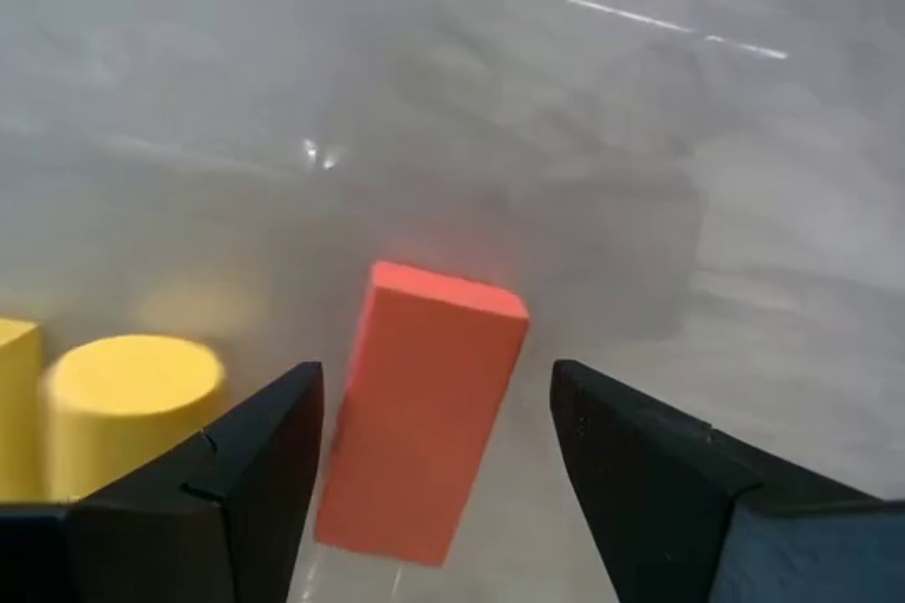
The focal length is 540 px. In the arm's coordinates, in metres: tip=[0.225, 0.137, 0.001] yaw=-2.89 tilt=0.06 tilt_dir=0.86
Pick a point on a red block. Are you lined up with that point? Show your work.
Red block: at (426, 417)
Going straight down, the gripper lands at: (451, 387)
Offset right in the image ~ -0.005 m
Offset up in the image ~ -0.003 m
Image right, in the arm's axes = (cos(yaw), sin(yaw)) = (cos(-2.89), sin(-2.89)) = (-0.969, -0.249)
Image up, in the arm's axes = (-sin(yaw), cos(yaw)) = (0.249, -0.969)
Move = offset right * image right + offset up * image up = -0.005 * (-0.969, -0.249) + (-0.003) * (0.249, -0.969) = (0.004, 0.004) m
New position = tip + move = (0.225, 0.137) + (0.004, 0.004) = (0.229, 0.141) m
Distance to move = sqrt(0.004**2 + 0.004**2) = 0.006 m
Lined up (within 0.02 m)? 0.006 < 0.02, so yes
